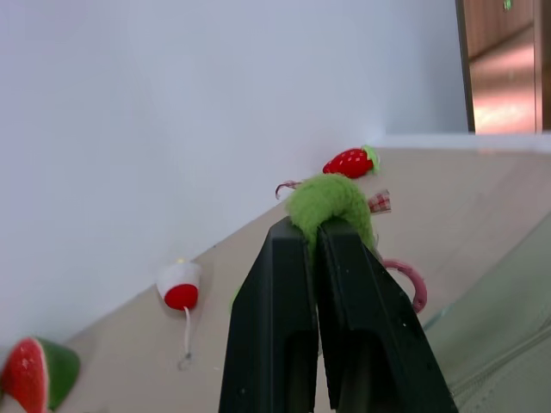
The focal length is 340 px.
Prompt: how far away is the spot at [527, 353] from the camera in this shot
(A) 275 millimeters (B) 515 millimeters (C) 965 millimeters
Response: A

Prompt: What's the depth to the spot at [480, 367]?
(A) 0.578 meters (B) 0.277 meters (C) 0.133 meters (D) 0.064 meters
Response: B

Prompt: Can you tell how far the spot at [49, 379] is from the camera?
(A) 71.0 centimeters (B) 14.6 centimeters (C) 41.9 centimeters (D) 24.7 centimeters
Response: C

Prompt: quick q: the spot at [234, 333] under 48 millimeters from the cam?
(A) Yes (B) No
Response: B

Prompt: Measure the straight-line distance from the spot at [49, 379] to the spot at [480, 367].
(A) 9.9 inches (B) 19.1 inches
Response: B

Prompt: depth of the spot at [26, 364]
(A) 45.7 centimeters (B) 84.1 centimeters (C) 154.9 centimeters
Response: A

